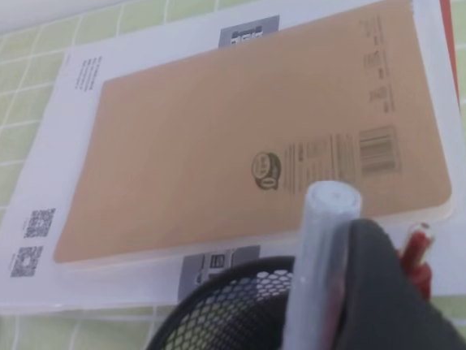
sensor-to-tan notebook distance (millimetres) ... 281
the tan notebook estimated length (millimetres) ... 213
